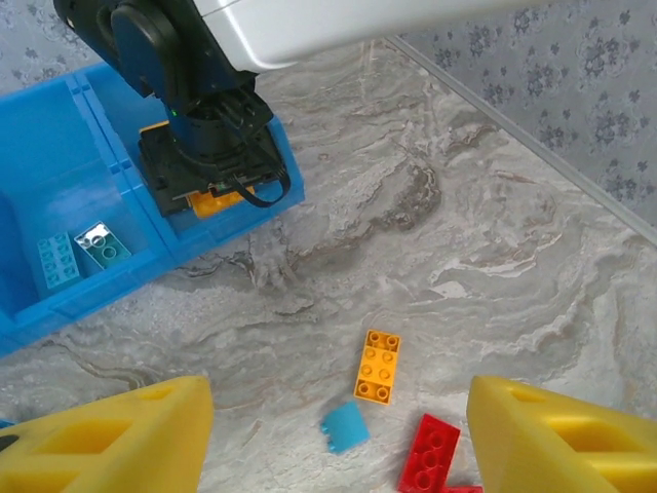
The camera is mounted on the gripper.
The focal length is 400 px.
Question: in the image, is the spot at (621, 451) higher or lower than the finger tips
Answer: Lower

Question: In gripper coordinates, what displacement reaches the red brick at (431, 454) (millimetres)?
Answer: 76 millimetres to the right / 218 millimetres down / 151 millimetres forward

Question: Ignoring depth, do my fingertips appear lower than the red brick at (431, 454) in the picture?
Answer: No

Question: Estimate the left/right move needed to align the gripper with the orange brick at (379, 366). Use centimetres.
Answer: 3.7 centimetres to the right

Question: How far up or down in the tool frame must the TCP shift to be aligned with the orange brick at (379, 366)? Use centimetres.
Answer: 18.0 centimetres down

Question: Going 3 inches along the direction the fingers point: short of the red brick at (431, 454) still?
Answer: Yes

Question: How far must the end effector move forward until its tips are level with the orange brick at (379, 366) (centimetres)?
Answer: Approx. 21.1 centimetres

